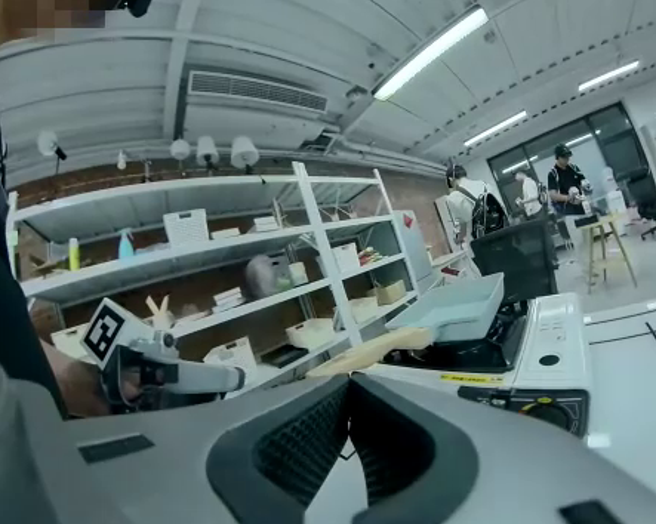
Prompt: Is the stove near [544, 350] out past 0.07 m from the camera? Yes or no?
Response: Yes

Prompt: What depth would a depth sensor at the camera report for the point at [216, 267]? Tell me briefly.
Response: I'd say 1.81 m.

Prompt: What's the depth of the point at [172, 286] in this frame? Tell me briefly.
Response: Around 1.59 m.

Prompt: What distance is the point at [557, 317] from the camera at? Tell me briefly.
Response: 0.22 m or so.

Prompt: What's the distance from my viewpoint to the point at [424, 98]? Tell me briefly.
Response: The camera is 2.39 m from the point at [424, 98].

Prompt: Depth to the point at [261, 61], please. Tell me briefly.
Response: Approximately 1.49 m.

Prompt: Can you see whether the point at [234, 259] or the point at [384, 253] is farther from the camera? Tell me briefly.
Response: The point at [384, 253] is more distant.

